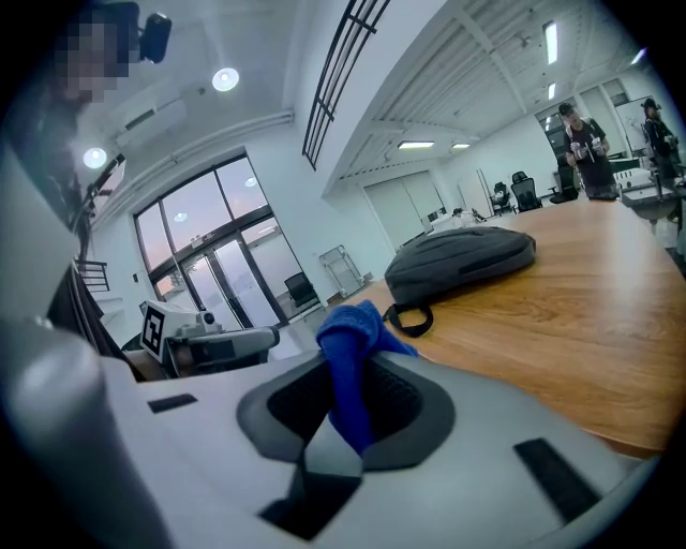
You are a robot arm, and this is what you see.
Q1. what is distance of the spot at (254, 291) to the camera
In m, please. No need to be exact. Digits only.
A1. 3.5

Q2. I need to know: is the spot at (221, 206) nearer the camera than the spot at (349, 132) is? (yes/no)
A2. No.

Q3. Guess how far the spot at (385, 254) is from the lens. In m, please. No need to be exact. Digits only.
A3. 4.3

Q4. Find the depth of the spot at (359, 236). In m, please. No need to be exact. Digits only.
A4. 4.1

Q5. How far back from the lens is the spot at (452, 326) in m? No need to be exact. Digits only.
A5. 0.3

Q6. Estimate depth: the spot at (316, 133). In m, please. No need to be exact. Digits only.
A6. 2.8

